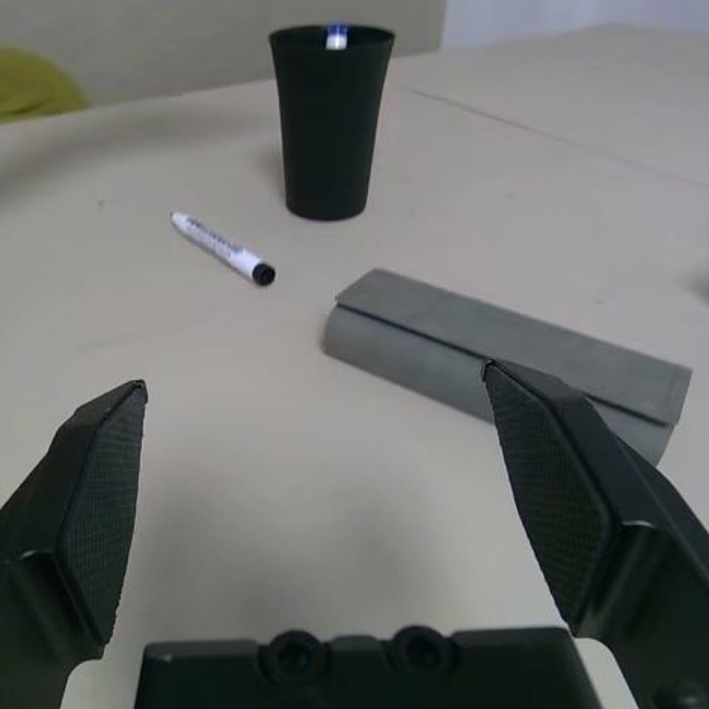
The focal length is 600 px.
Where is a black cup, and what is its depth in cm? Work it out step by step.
Location: (331, 89)
Endpoints: (332, 50), (332, 219)
Size in the image = 219 - 50 = 169 px
True size ~ 11.5 cm
Distance = focal length * true size / size in the image = 600 * 11.5 / 169 = 40.8 cm
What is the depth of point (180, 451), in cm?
26.7
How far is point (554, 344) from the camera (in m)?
0.274
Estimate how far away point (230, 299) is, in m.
0.364
